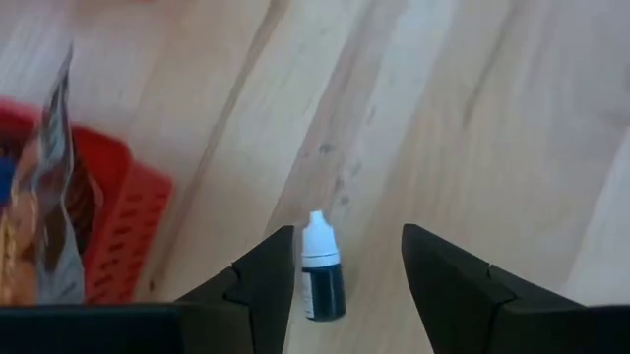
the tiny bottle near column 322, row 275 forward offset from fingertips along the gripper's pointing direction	21 millimetres
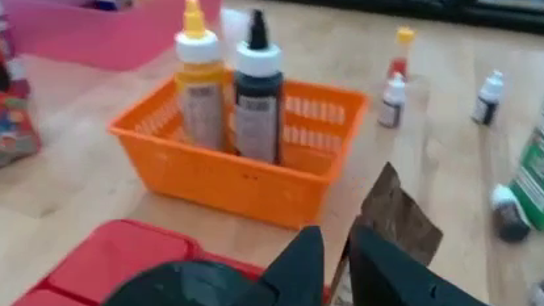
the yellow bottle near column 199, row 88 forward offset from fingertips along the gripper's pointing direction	199 millimetres
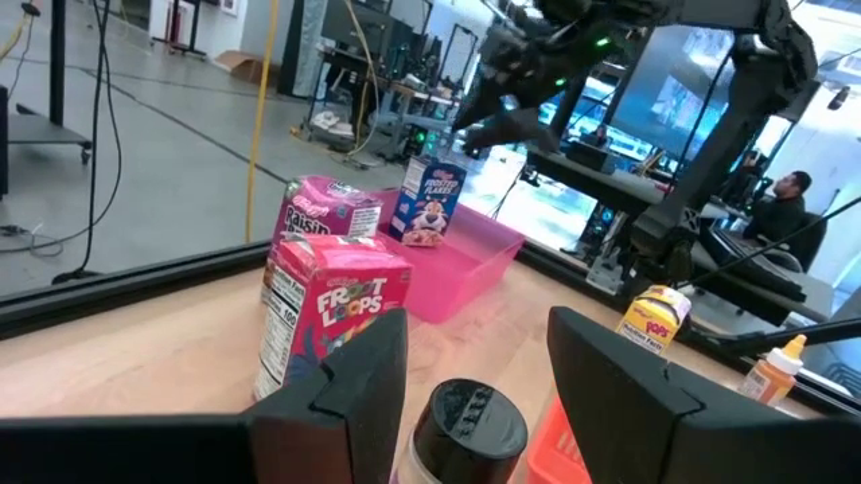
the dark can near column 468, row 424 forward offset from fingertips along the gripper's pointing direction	32 millimetres
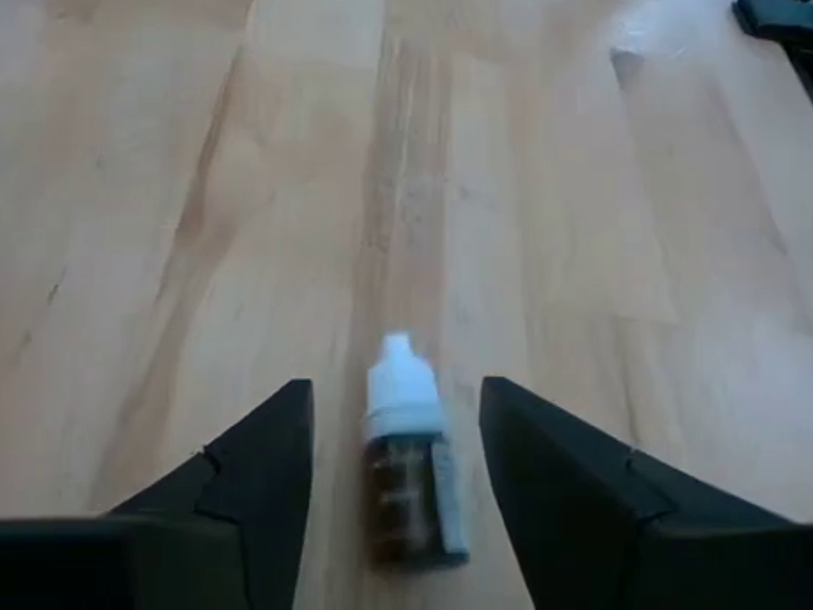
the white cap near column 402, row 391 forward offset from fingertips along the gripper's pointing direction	7 millimetres
